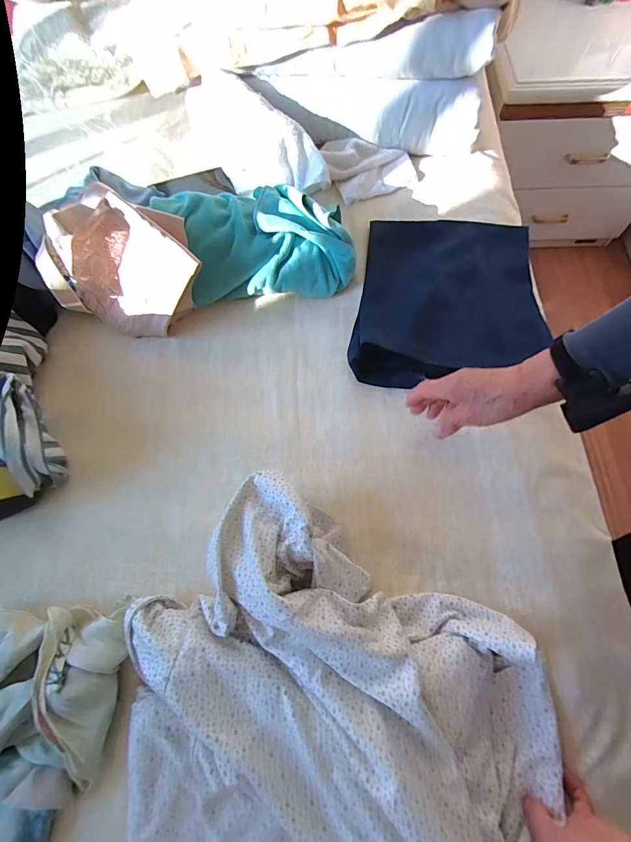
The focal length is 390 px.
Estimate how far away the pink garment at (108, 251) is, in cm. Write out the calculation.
Opposite edges: (43, 215), (195, 279)
Physical size: about 23.5 cm
Size in pixels = sqrt((195 - 43)^2 + (279 - 215)^2) = 165 px
Distance from the camera = focal length * physical size / size in pixels = 390 * 23.5 / 165 = 55.5 cm
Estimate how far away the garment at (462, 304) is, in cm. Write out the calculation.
Opposite edges: (349, 339), (551, 339)
Physical size: about 32.4 cm
Size in pixels = 551 - 349 = 202 px
Distance from the camera = focal length * physical size / size in pixels = 390 * 32.4 / 202 = 62.6 cm
